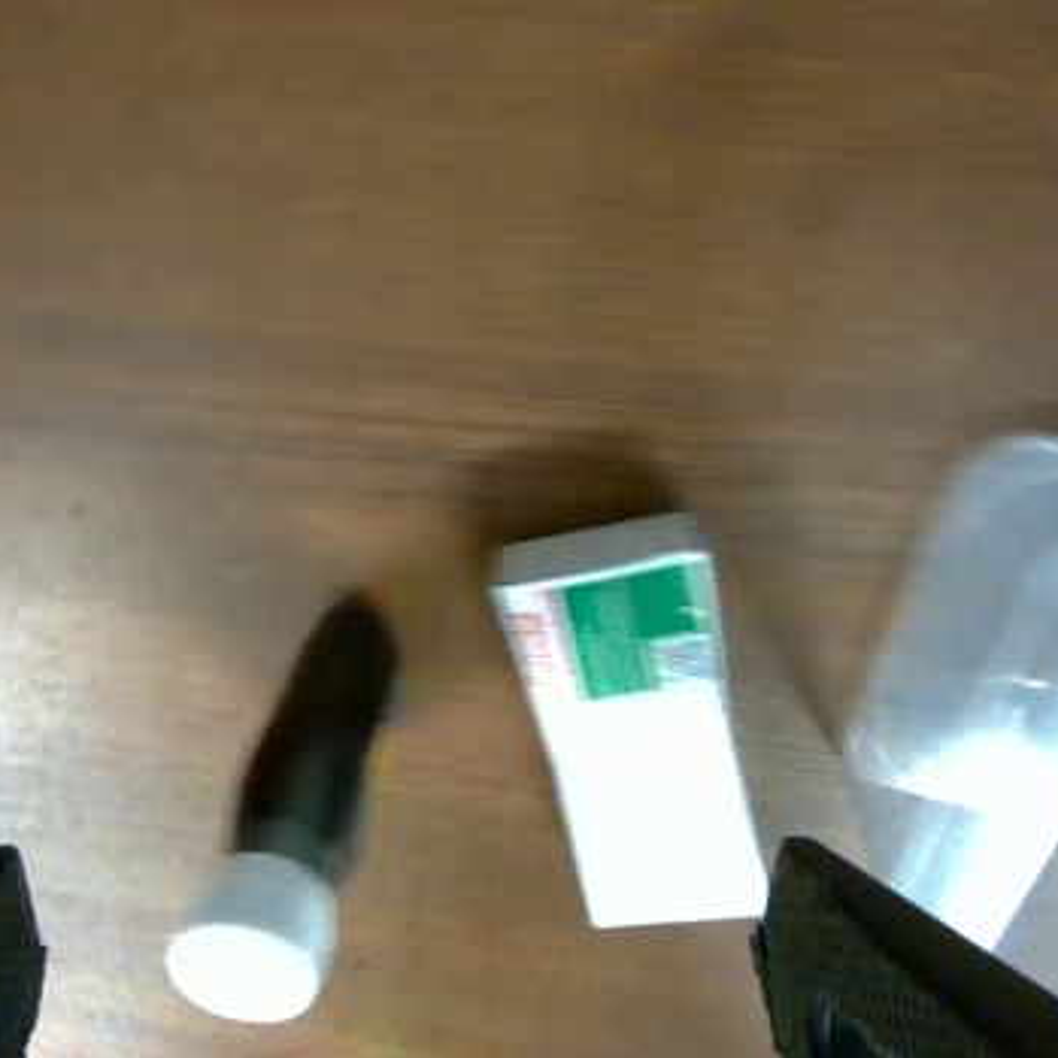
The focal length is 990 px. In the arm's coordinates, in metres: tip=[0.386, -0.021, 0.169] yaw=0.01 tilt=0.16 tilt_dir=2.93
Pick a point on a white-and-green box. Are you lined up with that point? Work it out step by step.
White-and-green box: pixel (632, 713)
Going straight down, the gripper lands at: (516, 403)
Error right in the image: about 0.036 m
Error up in the image: about -0.073 m
Image right, in the arm's axes = (cos(yaw), sin(yaw)) = (cos(0.01), sin(0.01)) = (1.000, 0.010)
Image up, in the arm's axes = (-sin(yaw), cos(yaw)) = (-0.010, 1.000)
Move = error right * image right + error up * image up = 0.036 * (1.000, 0.010) + (-0.073) * (-0.010, 1.000) = (0.037, -0.073) m
Target = tip + move = (0.386, -0.021) + (0.037, -0.073) = (0.423, -0.094) m
Length of the move = sqrt(0.037^2 + (-0.073)^2) = 0.082 m
Lined up (within 0.02 m)? 0.082 >= 0.02, so no
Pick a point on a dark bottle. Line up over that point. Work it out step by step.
Dark bottle: pixel (301, 804)
Going straight down, the gripper lands at: (516, 403)
Error right in the image: about -0.040 m
Error up in the image: about -0.076 m
Image right, in the arm's axes = (cos(yaw), sin(yaw)) = (cos(0.01), sin(0.01)) = (1.000, 0.010)
Image up, in the arm's axes = (-sin(yaw), cos(yaw)) = (-0.010, 1.000)
Move = error right * image right + error up * image up = -0.040 * (1.000, 0.010) + (-0.076) * (-0.010, 1.000) = (-0.039, -0.076) m
Target = tip + move = (0.386, -0.021) + (-0.039, -0.076) = (0.347, -0.097) m
Length of the move = sqrt((-0.039)^2 + (-0.076)^2) = 0.085 m
Already lined up (within 0.02 m)? 0.085 >= 0.02, so no
